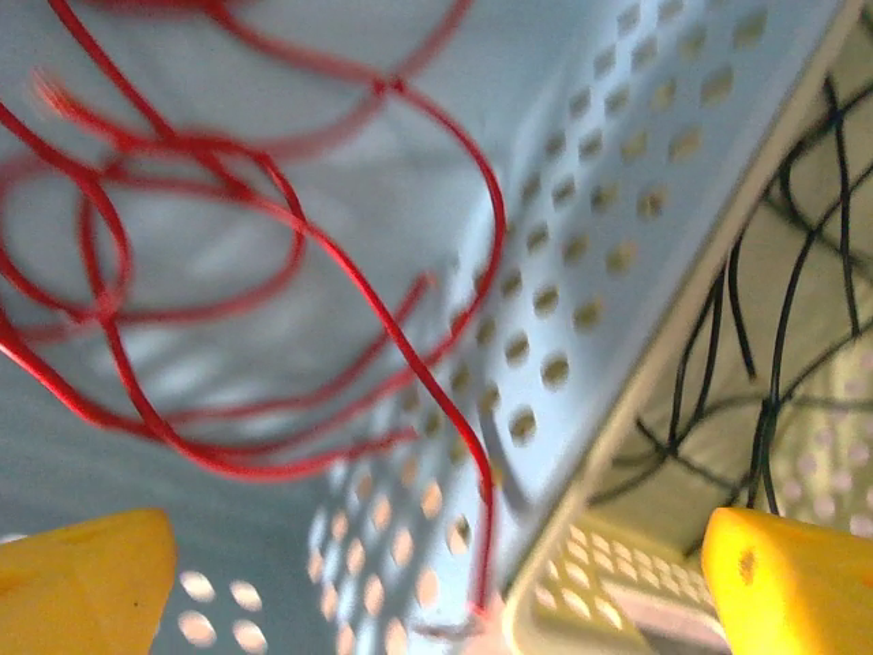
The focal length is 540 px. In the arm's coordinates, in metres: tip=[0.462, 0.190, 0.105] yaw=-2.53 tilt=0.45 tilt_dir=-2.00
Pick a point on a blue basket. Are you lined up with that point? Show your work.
Blue basket: pixel (587, 272)
Where the gripper would land: (332, 387)
Gap right in the image: about 0.050 m
Gap up in the image: about 0.040 m
Image right, in the arm's axes = (cos(yaw), sin(yaw)) = (cos(-2.53), sin(-2.53)) = (-0.819, -0.574)
Image up, in the arm's axes = (-sin(yaw), cos(yaw)) = (0.574, -0.819)
Move = gap right * image right + gap up * image up = 0.050 * (-0.819, -0.574) + 0.040 * (0.574, -0.819) = (-0.018, -0.061) m
Target = tip + move = (0.462, 0.190) + (-0.018, -0.061) = (0.444, 0.129) m
Length of the move = sqrt((-0.018)^2 + (-0.061)^2) = 0.064 m
Lined up (within 0.02 m)? 0.064 >= 0.02, so no
